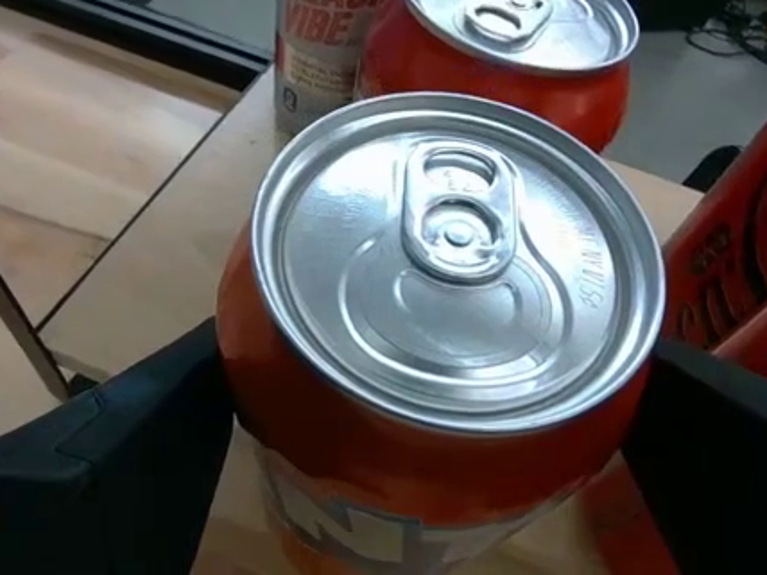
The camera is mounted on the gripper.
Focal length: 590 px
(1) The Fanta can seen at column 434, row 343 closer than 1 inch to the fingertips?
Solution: No
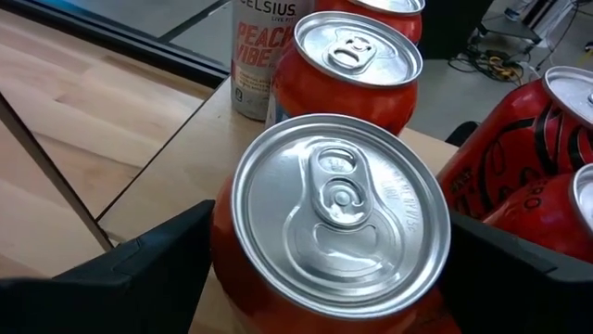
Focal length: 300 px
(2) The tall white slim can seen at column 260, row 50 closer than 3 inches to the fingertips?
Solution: No
